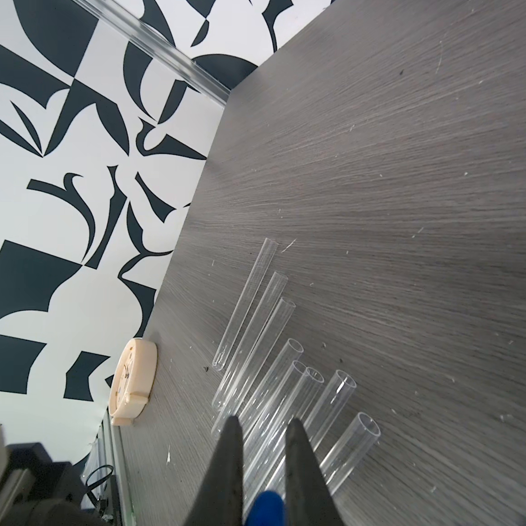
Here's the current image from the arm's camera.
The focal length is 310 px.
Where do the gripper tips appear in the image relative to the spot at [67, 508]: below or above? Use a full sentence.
The gripper tips appear above the spot at [67, 508] in the image.
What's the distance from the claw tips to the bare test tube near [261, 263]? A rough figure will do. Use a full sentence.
Measured at the fingertips, my distance to the bare test tube near [261, 263] is 0.27m.
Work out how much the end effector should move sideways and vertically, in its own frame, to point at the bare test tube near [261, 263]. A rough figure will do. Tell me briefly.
The gripper should go 0.02m left and 0.08m down.
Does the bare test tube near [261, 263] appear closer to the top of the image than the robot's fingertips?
Yes.
